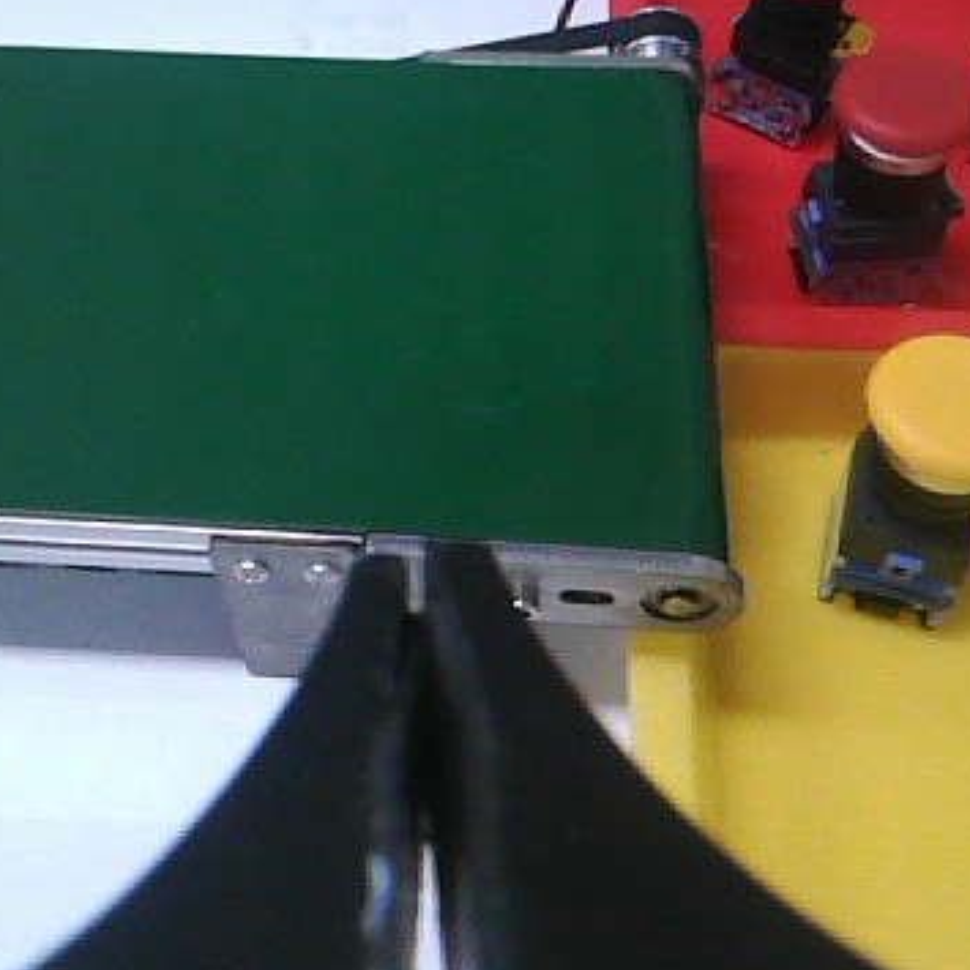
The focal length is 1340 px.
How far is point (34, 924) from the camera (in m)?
0.308
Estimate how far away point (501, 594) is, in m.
0.102
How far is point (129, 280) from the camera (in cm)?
33.4
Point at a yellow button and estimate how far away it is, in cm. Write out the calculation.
Location: (954, 408)
Endpoints: (957, 337), (957, 493)
Size in pixels = 493 − 337 = 156 px
Physical size ≈ 3.6 cm
Distance from the camera = focal length × physical size / size in pixels = 1340 × 3.6 / 156 = 30.9 cm
